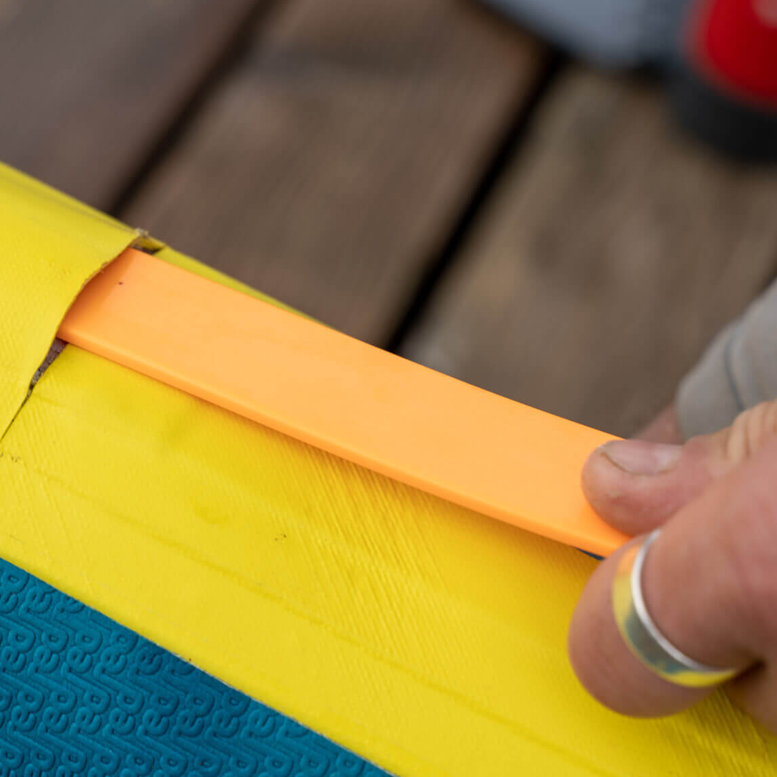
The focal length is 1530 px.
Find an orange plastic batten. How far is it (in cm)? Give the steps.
Location: (345, 396)
Edges: (86, 288), (620, 537)
Apparent size = √((620 − 86)² + (537 − 288)²) = 589 px
True size ≈ 9.9 cm
Depth = focal length × true size ÷ apparent size = 1530 × 9.9 ÷ 589 = 25.7 cm
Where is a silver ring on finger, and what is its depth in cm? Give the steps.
Location: (651, 632)
Edges: (619, 557), (693, 688)
Apparent size = √((693 − 619)² + (688 − 557)²) = 150 px
True size ≈ 2.2 cm
Depth = focal length × true size ÷ apparent size = 1530 × 2.2 ÷ 150 = 22.4 cm
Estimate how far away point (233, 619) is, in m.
0.246
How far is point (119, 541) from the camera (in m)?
0.249
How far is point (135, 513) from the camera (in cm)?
25.1
